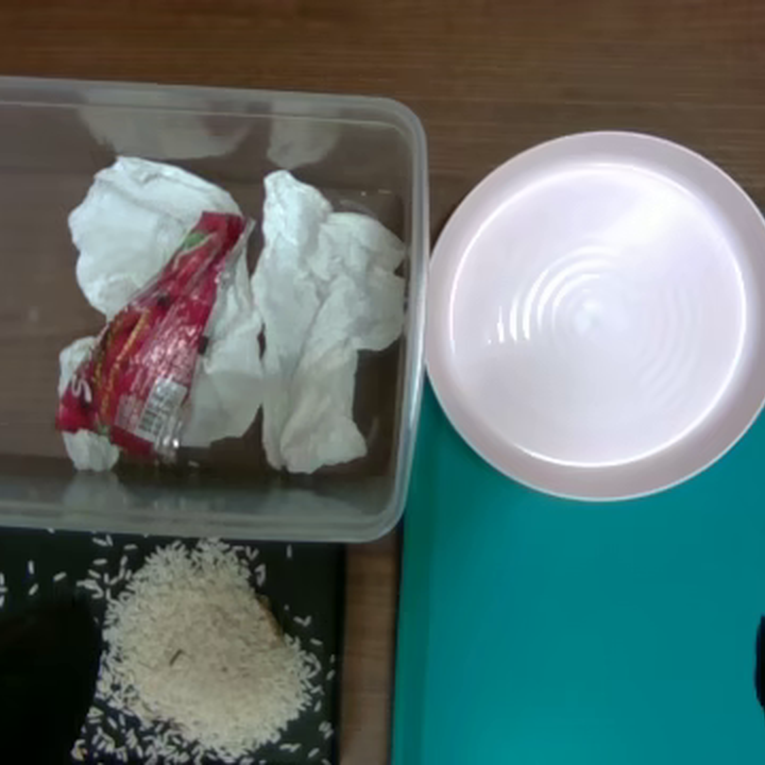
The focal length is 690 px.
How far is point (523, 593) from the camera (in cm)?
38.0
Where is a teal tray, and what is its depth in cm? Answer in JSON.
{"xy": [583, 606], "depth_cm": 38.0}
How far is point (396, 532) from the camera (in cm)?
38.3
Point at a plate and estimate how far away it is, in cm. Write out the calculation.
Pixel: (606, 332)
Edges: (606, 132), (606, 498)
Size in the image = 498 - 132 = 366 px
Actual size ≈ 18.8 cm
Distance = focal length * actual size / size in the image = 690 * 18.8 / 366 = 35.4 cm
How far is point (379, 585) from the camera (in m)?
0.384
